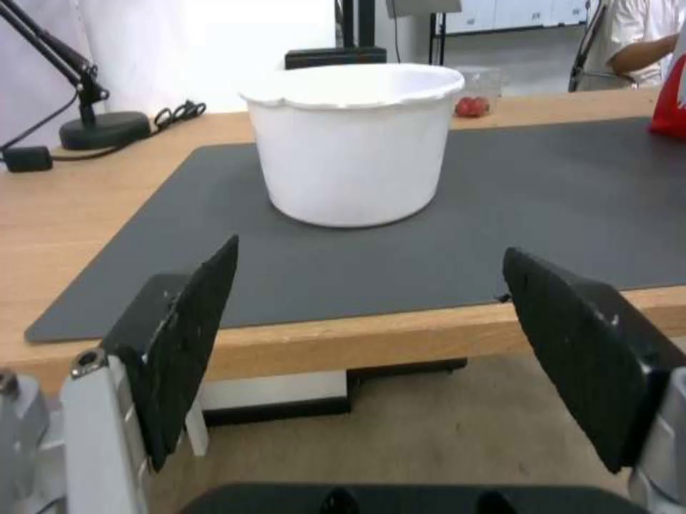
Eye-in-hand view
> Find the distance between the bowl seen at x=354, y=143 and point x=547, y=86.
~3457 millimetres
> How far is point x=278, y=243 from me, looking through this camera?
Roughly 316 millimetres.
> For the bowl seen at x=354, y=143 and point x=547, y=86, whose distance to the camera is larger?
Point x=547, y=86, it's more distant.
> What's the camera's distance to point x=207, y=281?
Estimated at 104 millimetres.
> Using depth, how far is point x=81, y=178 from point x=30, y=69?
436 millimetres or so.
> Quick one: depth of point x=81, y=178?
488 millimetres, roughly.
